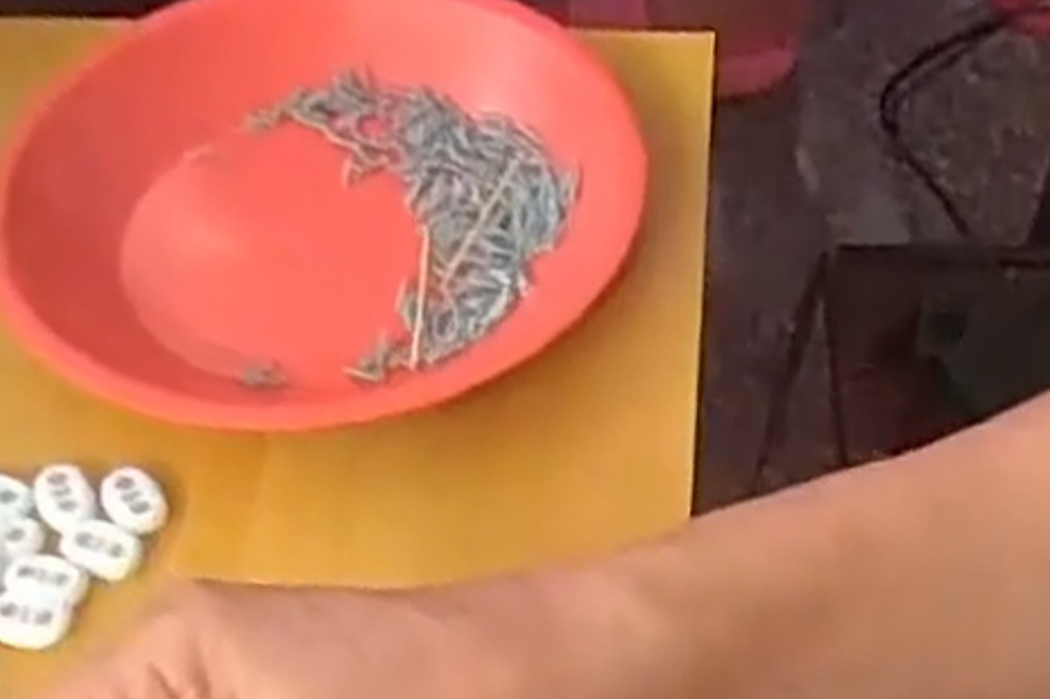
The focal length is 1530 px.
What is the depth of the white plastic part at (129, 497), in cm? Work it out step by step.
Edge pixels: (98, 501), (168, 501)
Real size ≈ 1.9 cm
Size in the image = 168 - 98 = 70 px
Distance from the camera = focal length · real size / size in the image = 1530 · 1.9 / 70 = 41.5 cm
